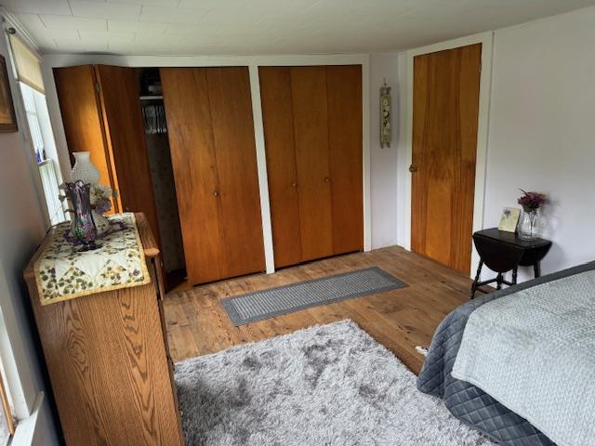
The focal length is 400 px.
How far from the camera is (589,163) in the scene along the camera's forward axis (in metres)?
2.55

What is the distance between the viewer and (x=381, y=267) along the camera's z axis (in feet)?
13.1

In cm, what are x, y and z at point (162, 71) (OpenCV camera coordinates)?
(-111, -124, 330)

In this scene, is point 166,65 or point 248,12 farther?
point 166,65

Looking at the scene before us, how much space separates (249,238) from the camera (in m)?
3.88

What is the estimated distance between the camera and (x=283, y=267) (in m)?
4.11

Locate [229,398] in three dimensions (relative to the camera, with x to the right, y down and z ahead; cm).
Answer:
(-37, 95, 219)

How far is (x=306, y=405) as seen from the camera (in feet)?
6.89

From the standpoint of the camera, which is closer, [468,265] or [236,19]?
[236,19]

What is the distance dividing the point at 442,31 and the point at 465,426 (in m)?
2.57

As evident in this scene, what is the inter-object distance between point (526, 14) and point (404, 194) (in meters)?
2.11

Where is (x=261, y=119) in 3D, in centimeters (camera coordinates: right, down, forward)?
(-32, -94, 366)

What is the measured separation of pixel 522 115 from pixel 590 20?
2.27 feet

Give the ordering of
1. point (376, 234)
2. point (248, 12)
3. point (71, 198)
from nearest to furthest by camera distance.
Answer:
point (71, 198), point (248, 12), point (376, 234)

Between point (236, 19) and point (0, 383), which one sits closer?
point (0, 383)

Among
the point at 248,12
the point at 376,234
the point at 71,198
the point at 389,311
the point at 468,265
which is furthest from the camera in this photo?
the point at 376,234

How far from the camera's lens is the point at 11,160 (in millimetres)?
1585

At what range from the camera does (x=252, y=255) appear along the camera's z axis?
393cm

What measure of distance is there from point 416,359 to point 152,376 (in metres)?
1.59

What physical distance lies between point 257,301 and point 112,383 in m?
1.88

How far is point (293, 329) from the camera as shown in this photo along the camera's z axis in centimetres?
290

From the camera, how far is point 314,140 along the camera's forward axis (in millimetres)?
3910

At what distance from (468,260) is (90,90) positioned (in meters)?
3.39
